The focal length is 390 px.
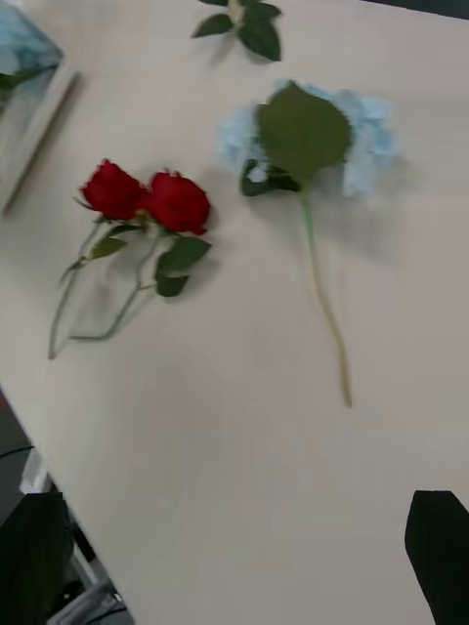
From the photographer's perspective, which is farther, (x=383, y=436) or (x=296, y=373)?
(x=296, y=373)

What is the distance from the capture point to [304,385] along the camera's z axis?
1.260 feet

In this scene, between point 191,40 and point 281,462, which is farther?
point 191,40

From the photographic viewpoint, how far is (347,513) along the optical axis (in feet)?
1.140

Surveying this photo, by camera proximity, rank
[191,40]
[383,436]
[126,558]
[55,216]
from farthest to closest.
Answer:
1. [55,216]
2. [191,40]
3. [126,558]
4. [383,436]

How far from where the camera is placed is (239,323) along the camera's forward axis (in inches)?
16.92

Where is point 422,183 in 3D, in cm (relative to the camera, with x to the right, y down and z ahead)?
(17.9, -12.1, 35.3)

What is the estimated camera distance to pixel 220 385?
43.2cm

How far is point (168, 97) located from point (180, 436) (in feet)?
1.506

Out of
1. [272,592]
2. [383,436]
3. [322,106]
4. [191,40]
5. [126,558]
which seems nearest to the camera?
[322,106]

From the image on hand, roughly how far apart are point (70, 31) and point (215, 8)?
1.106 ft

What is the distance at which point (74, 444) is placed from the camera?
53.8 centimetres

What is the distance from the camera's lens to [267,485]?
389 millimetres

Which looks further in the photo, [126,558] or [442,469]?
[126,558]

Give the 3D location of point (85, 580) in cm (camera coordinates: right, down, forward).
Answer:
(-26.5, 49.2, 69.9)

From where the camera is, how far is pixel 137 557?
459 mm

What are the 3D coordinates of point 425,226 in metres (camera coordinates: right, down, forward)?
(0.178, -0.080, 0.347)

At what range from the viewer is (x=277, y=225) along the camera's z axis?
42.4cm

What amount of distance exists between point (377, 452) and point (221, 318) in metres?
0.211

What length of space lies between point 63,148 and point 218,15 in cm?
32.9

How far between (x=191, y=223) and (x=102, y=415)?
0.284 meters

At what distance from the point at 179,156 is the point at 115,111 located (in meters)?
0.173

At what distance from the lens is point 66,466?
541 mm
